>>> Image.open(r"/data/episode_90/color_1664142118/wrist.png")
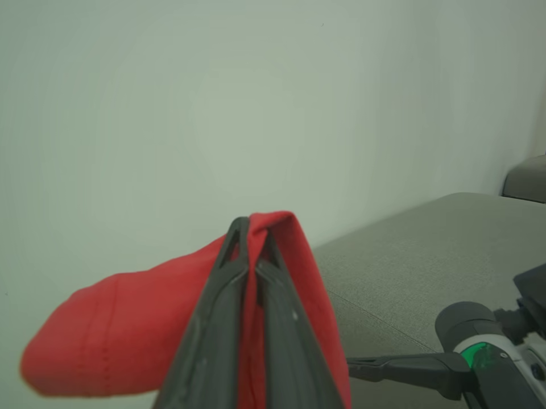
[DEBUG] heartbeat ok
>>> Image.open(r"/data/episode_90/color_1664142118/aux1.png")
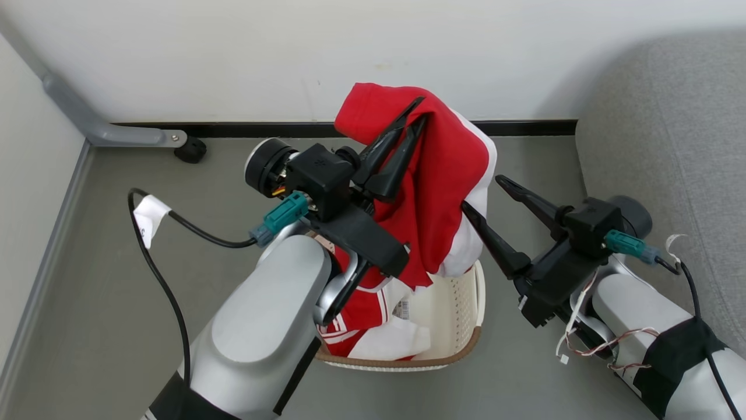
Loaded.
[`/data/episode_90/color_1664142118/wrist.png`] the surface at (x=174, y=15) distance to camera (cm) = 42.6
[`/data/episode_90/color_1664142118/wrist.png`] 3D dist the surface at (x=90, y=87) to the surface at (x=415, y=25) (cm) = 84.8
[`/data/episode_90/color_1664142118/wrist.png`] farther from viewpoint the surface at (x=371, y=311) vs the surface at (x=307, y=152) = surface at (x=307, y=152)
